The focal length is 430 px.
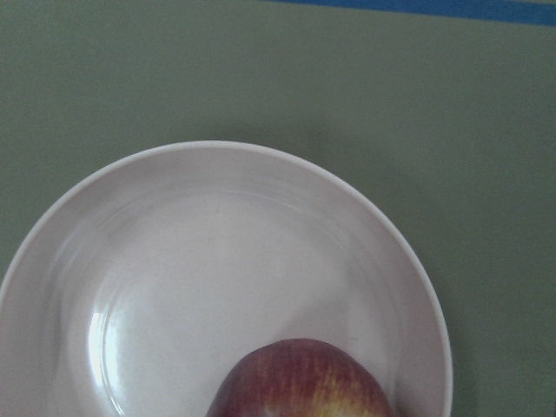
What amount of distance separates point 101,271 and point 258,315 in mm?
78

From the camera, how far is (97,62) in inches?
8.01

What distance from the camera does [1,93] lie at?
207mm

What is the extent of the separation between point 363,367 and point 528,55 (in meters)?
0.157

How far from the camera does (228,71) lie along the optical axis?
19.9cm

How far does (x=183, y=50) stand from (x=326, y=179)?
9.5 centimetres

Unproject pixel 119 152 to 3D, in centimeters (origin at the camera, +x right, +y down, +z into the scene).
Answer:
(-9.4, -2.7, 20.5)

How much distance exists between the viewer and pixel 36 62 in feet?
0.674

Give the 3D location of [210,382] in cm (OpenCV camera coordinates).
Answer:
(-4.9, 8.2, 20.0)

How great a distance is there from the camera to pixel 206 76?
20.0cm

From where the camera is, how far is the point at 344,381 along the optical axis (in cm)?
15.8

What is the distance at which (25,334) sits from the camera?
7.54 inches

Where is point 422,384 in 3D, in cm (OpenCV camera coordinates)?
(4.6, 7.5, 18.1)

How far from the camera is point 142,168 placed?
18.4cm

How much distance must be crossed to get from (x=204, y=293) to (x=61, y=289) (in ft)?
0.221

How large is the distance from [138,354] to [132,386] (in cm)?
1.6

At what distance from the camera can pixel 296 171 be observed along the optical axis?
0.578ft

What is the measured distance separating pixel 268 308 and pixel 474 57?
14.8 cm
